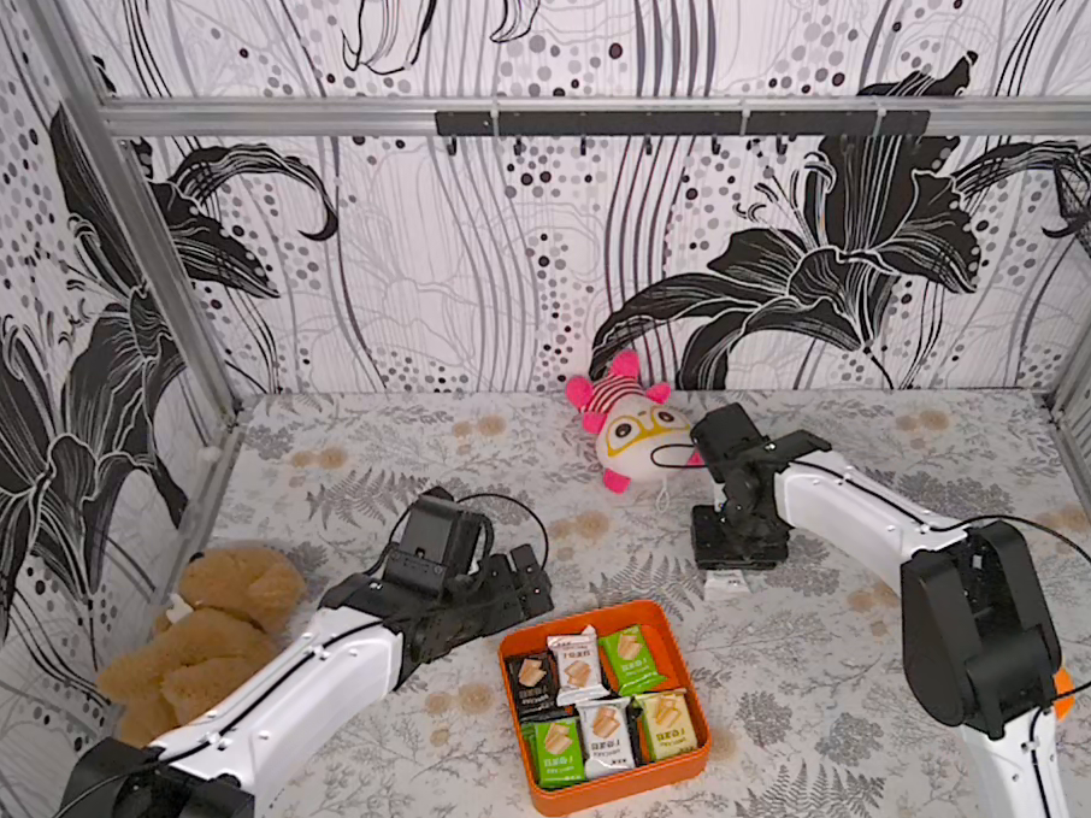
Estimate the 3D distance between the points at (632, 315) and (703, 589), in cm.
39.2
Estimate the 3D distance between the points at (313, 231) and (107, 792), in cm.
79.0
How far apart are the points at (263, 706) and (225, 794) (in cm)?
7.5
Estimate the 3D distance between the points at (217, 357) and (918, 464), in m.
0.954
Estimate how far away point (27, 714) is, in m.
0.864
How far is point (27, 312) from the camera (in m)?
0.846
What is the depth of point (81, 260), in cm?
93.7
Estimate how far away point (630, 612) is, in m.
1.008
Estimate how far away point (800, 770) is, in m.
0.900
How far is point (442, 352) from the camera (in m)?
1.207
